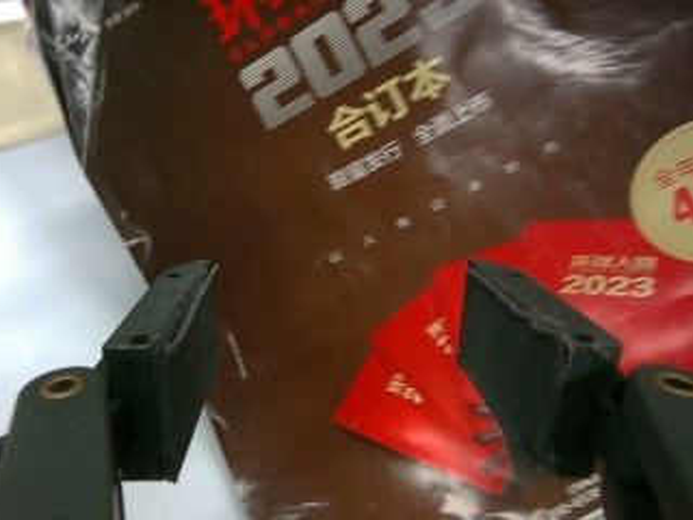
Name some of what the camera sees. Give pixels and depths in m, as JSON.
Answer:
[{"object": "magazine cover", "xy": [408, 196], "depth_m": 0.172}]

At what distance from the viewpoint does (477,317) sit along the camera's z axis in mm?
98

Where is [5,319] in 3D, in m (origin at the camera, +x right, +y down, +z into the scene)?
(-0.137, 0.024, 0.176)

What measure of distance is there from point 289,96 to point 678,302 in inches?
5.83

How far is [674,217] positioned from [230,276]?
153 millimetres

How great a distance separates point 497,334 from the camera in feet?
0.298

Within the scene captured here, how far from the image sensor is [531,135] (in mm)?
169

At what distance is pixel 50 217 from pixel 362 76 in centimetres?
16.1

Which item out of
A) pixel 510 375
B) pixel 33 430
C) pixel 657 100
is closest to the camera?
pixel 33 430

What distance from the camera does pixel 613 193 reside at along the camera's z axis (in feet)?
0.551

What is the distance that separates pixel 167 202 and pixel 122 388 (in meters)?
0.120

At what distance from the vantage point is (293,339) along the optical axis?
0.580 ft

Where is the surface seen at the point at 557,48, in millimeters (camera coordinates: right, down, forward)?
(71, -71, 165)

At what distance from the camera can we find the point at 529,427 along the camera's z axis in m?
0.082

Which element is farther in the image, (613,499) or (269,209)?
(269,209)

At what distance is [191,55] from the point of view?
6.47 inches

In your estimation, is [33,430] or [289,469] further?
[289,469]

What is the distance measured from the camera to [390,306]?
0.175 meters
